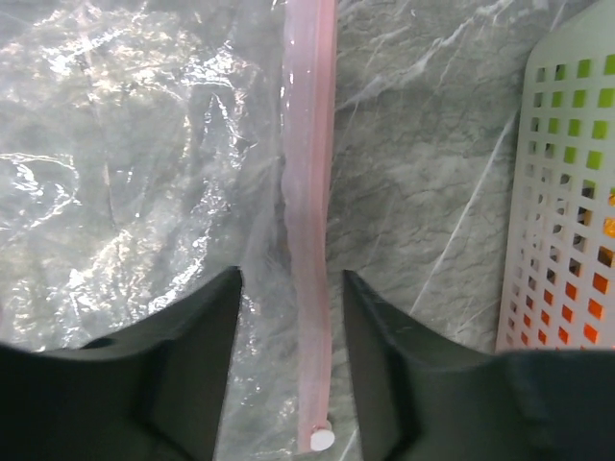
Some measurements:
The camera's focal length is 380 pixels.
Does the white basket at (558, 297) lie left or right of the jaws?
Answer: Right, I think.
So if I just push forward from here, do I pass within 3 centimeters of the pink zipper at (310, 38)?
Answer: no
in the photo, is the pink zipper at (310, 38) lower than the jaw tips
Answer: No.
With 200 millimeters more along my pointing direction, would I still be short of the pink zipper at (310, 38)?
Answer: no
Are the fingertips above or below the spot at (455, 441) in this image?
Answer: In the image, the fingertips are above the spot at (455, 441).
